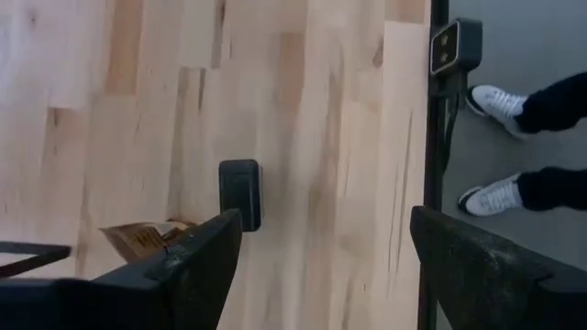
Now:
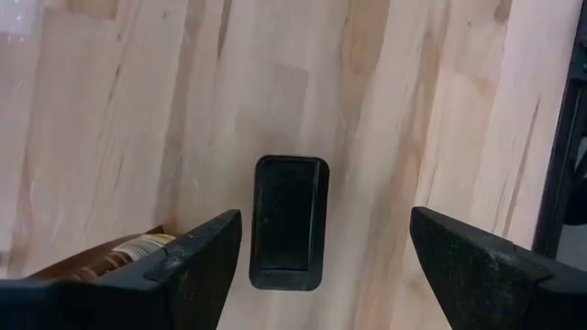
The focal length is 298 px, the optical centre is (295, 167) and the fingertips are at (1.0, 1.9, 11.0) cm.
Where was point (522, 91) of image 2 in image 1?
[399, 108]
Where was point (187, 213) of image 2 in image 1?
[187, 209]
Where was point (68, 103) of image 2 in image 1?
[108, 149]
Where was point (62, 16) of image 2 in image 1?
[103, 97]
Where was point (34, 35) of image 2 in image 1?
[87, 109]
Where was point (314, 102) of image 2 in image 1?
[262, 131]
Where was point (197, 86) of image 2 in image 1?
[188, 129]
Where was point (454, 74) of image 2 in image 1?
[352, 103]
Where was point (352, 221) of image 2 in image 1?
[296, 204]
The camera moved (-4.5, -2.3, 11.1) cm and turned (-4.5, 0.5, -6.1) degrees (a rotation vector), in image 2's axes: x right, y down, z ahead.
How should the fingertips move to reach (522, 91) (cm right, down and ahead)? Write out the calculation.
Match in image 1: (399, 108)
Lens distortion: small
Corrected for the turn = (399, 108) rotated by (4.5, -0.5, 6.1) degrees = (405, 95)
Disparity in x = 405 - 522 = -117 px
Pixels from centre = 405 - 295 = 110 px
Depth = (focal length * move right - pixels from centre * move ahead) / disparity = (298 * (-4.5) - 110 * 11.1) / (-117) = (-1341 - 1221) / (-117) = -2562 / (-117) = 21.9 cm
Right of the camera ~ 16.9 cm
Down from the camera ~ -5.7 cm
From the fingertips = (right, down, depth) - fingertips = (16.9, -5.7, 21.9) - (1.0, 1.9, 11.0) = (15.9, -7.6, 10.9) cm
Is that point where the fingertips would close? no
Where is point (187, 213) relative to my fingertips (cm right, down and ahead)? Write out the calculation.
Match in image 1: (187, 209)
Lens distortion: small
Corrected for the turn = (187, 209) rotated by (4.5, -0.5, 6.1) degrees = (182, 174)
Disparity in y = 174 - 213 = -39 px
Pixels from centre = 174 - 167 = 7 px
Depth = (focal length * move down - pixels from centre * move ahead) / disparity = (298 * (-2.3) - 7 * 11.1) / (-39) = (-685.4 - 77.7) / (-39) = -763.1 / (-39) = 19.6 cm
Right of the camera = (x - centre x) * depth / focal length = (187 - 295) * 19.6 / 298 = -7.1 cm
Down from the camera = (y - centre y) * depth / focal length = (213 - 167) * 19.6 / 298 = 3.0 cm
From the fingertips = (right, down, depth) - fingertips = (-7.1, 3.0, 19.6) - (1.0, 1.9, 11.0) = (-8.1, 1.1, 8.6) cm
Is that point where the fingertips would close? no
